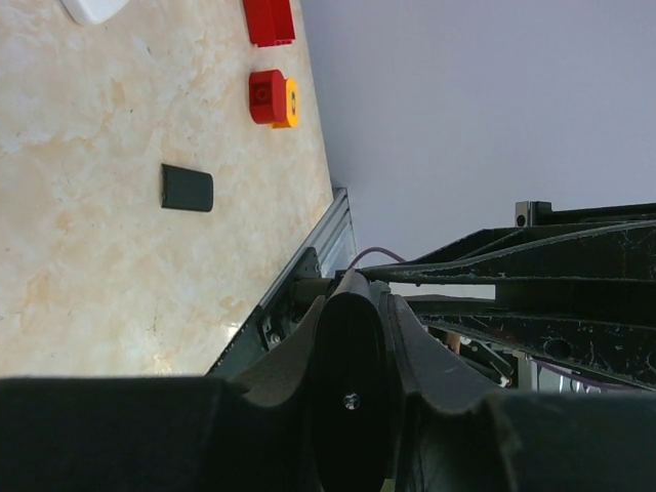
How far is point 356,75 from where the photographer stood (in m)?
0.77

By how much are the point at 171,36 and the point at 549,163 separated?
61.9cm

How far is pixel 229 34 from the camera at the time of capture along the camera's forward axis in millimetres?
505

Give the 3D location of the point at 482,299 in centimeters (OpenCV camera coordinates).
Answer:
(6.5, 2.3, 18.1)

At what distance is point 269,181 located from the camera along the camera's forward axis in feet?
1.95

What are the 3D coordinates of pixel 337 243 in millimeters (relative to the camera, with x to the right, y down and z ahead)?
(20, -5, 845)

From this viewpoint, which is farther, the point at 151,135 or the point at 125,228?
the point at 151,135

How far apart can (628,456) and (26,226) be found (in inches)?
13.24

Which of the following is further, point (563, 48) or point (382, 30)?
point (382, 30)

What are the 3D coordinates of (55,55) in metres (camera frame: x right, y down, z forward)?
(-0.182, -0.128, 0.309)

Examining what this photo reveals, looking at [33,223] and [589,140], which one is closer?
[33,223]

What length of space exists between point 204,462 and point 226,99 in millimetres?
509

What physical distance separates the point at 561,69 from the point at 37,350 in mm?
746

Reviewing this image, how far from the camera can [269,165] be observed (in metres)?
0.59

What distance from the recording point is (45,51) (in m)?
0.30

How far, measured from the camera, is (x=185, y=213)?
435 mm

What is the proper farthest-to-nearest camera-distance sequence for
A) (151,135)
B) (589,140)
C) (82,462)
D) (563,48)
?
(589,140)
(563,48)
(151,135)
(82,462)

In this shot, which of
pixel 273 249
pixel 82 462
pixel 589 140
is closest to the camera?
pixel 82 462

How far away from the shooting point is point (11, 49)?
0.28 m

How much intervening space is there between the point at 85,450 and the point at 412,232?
0.88 meters

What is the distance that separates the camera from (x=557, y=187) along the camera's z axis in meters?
0.75

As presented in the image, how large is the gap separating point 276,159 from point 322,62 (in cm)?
26.6

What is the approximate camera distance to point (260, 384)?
7.6cm
